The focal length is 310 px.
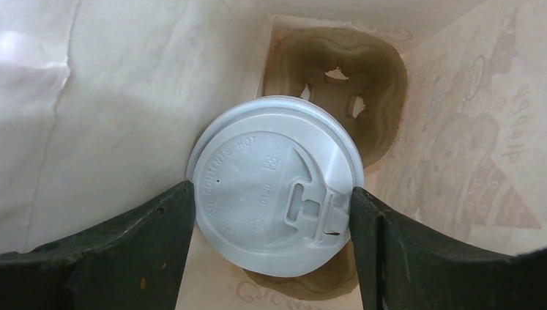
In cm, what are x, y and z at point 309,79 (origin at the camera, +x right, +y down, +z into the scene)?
(2.6, -5.3, 22.1)

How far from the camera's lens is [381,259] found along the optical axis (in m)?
0.095

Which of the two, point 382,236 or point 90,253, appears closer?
point 90,253

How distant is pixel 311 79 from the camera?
22.1 centimetres

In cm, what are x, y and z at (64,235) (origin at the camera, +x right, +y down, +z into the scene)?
(-6.1, 2.3, 9.3)

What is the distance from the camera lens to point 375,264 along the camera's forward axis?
10.1 centimetres

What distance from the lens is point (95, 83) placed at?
8.9 centimetres

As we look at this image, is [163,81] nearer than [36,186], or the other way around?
[36,186]

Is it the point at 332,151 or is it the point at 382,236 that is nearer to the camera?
the point at 382,236

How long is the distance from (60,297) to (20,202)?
0.032m

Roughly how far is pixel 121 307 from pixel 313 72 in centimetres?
18.1

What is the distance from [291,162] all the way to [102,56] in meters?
0.084

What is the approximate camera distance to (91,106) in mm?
91

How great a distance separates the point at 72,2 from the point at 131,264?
0.070m

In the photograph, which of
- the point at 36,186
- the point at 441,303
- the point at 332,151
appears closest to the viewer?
the point at 441,303

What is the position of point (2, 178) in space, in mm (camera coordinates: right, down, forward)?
(-63, 5, 74)

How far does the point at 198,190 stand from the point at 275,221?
39 mm

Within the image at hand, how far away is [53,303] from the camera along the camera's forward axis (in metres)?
0.062

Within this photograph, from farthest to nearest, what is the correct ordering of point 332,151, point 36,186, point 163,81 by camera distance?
point 332,151
point 163,81
point 36,186

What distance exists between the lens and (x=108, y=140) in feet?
0.329

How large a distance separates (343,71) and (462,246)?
16.5cm

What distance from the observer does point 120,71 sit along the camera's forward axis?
0.319 ft

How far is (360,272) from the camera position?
0.396 ft
